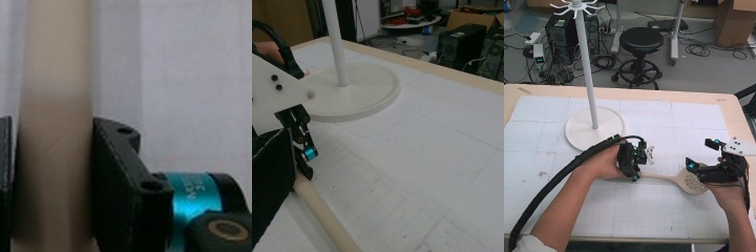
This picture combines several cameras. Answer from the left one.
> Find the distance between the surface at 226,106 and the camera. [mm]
123 mm
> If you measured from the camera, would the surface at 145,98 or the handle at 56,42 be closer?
The handle at 56,42
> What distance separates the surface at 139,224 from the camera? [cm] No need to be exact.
7 cm
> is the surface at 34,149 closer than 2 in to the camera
No
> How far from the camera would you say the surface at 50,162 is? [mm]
90 mm
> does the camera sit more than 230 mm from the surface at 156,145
No
